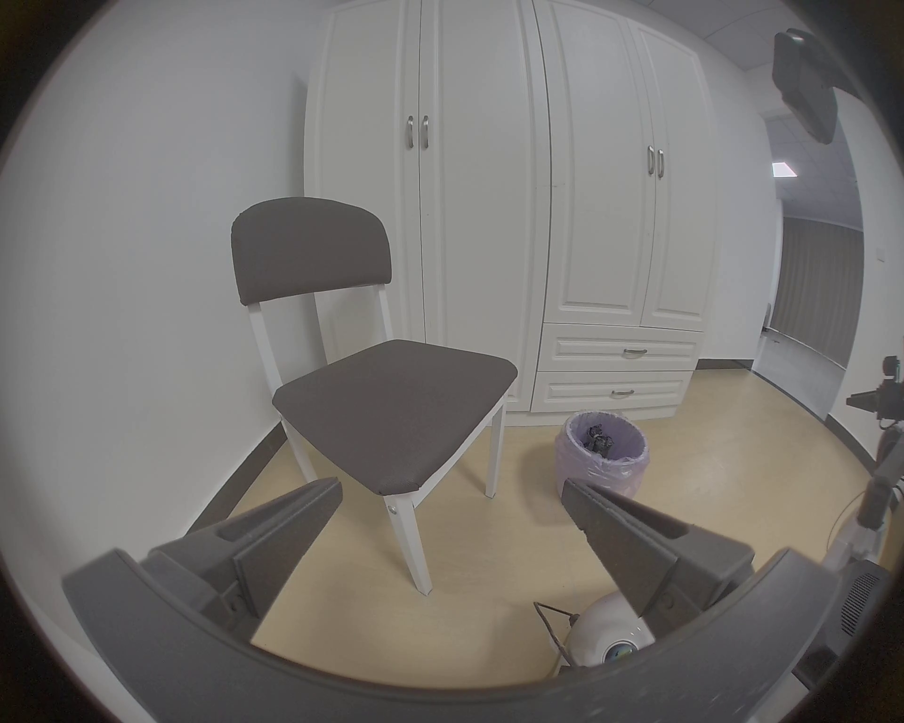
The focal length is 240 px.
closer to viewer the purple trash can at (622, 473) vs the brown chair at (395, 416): The brown chair
